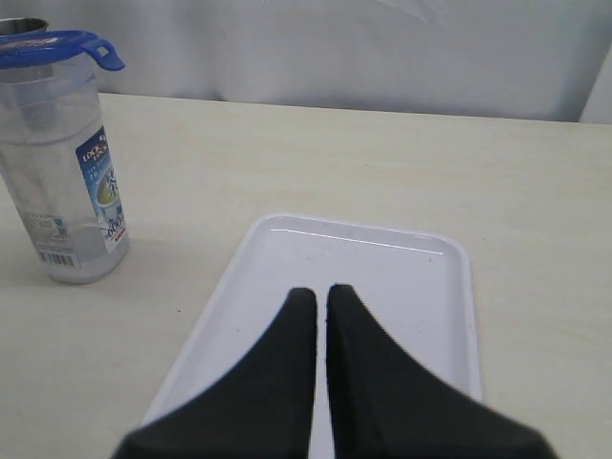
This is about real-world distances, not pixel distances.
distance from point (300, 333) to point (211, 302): 29.6 cm
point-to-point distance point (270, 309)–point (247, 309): 1.9 cm
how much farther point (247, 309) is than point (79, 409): 7.4 cm
